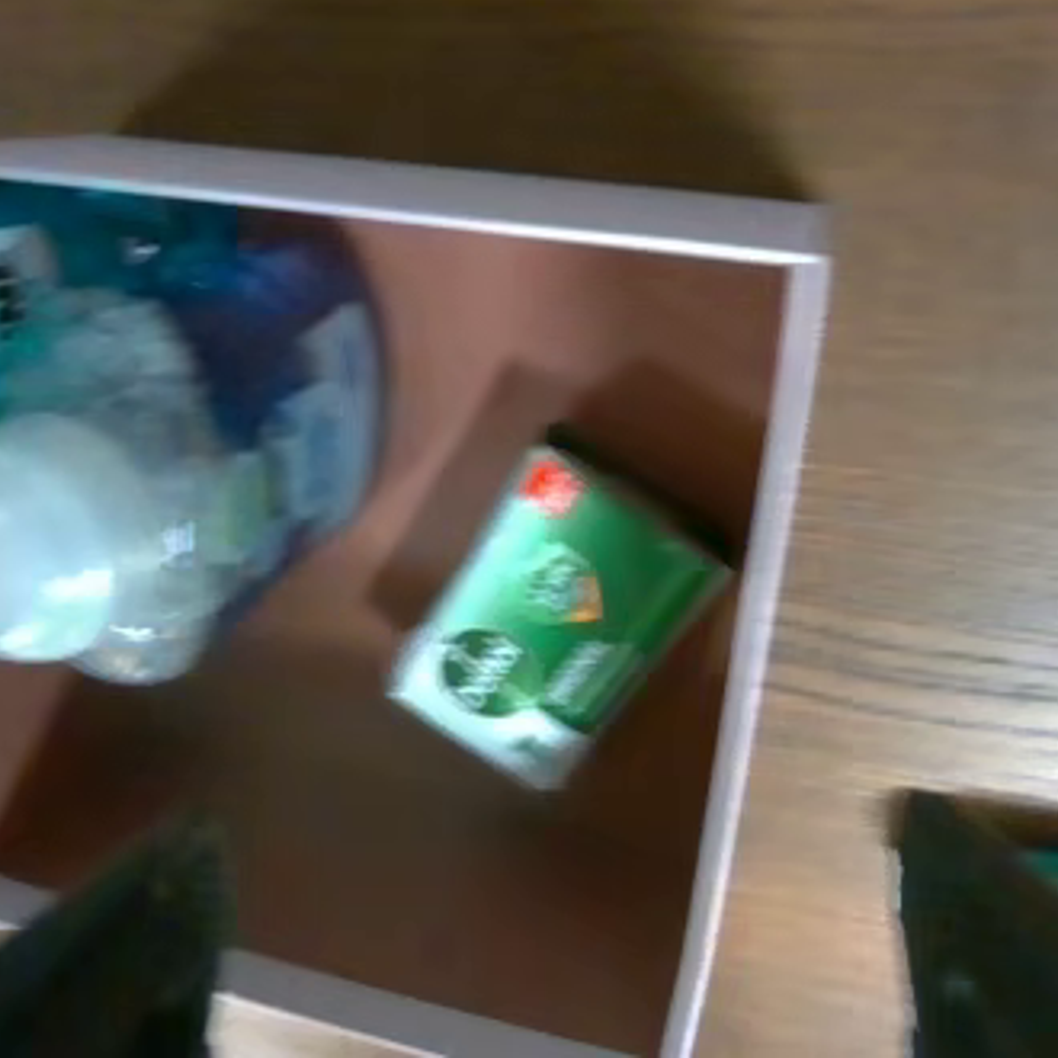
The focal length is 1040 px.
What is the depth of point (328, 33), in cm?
25.9
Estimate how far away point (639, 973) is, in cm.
26.6
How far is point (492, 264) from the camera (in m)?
0.267
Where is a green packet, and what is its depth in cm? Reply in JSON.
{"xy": [585, 581], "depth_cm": 26.1}
